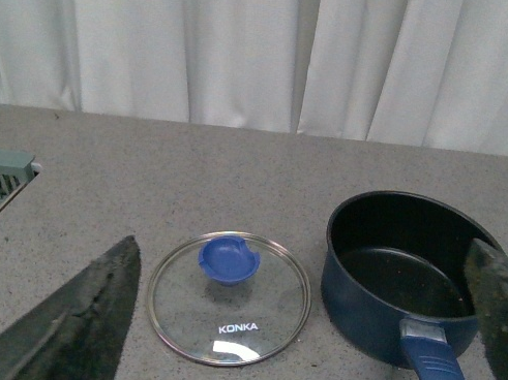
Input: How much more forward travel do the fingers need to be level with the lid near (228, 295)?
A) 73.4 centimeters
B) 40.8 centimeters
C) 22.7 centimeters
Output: C
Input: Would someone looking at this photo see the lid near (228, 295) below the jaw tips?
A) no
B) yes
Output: B
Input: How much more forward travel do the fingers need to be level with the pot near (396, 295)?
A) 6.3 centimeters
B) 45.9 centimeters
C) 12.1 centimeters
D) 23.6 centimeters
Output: D
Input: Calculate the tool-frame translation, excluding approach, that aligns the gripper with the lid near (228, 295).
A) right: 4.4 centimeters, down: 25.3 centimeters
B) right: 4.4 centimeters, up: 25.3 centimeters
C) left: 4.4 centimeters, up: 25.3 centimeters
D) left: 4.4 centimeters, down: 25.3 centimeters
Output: D
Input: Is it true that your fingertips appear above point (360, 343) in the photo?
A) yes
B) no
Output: A
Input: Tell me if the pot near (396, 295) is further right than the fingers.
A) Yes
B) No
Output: A
